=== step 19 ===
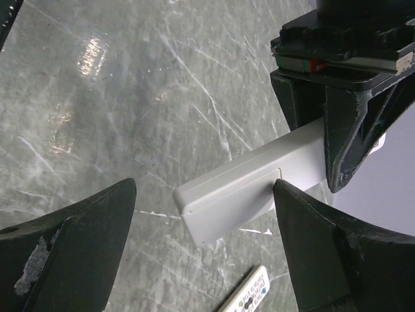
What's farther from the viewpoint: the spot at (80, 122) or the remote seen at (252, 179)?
The spot at (80, 122), it's more distant.
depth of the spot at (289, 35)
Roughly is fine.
It's 147 millimetres away.
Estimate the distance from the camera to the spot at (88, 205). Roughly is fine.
102 millimetres, roughly.
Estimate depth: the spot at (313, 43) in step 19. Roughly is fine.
It's roughly 129 millimetres from the lens.
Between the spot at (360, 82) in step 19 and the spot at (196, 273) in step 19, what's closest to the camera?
The spot at (360, 82) in step 19 is closer to the camera.
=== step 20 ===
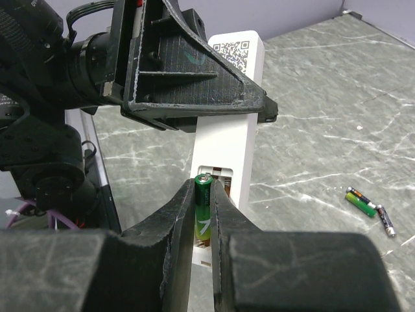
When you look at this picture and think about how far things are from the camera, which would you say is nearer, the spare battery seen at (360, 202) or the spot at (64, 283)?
The spot at (64, 283) is nearer.
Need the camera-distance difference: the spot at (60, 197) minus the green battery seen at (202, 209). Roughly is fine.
About 153 millimetres further away.
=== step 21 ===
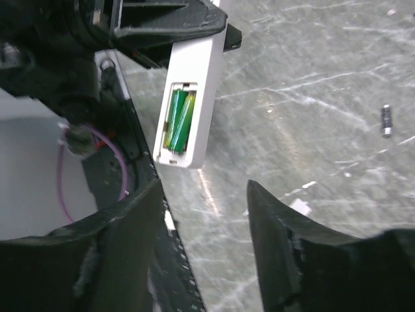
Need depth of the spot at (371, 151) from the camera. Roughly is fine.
Approximately 344 millimetres.
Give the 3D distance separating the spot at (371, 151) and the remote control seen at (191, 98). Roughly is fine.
287 millimetres or so.
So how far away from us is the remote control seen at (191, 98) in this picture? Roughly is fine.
About 176 millimetres.
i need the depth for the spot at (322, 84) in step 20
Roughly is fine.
526 millimetres from the camera.
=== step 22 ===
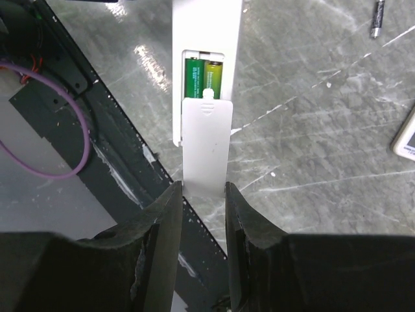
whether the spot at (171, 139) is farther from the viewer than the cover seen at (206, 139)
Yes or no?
Yes
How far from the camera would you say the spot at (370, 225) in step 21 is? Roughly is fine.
Roughly 325 millimetres.
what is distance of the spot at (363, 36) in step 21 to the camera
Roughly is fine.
Roughly 383 millimetres.
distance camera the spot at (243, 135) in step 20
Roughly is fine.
Roughly 156 millimetres.
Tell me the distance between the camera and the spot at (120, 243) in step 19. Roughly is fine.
The depth is 129 millimetres.
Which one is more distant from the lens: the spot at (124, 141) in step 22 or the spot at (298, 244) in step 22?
The spot at (124, 141) in step 22 sits farther back.
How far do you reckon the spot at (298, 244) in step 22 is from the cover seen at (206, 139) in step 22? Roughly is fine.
Approximately 100 millimetres.
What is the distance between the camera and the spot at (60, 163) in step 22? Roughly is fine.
Looks like 382 millimetres.
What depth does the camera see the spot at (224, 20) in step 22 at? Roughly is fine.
Somewhere near 104 millimetres.
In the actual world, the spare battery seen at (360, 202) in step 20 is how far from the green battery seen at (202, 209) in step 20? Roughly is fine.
They're about 306 millimetres apart.
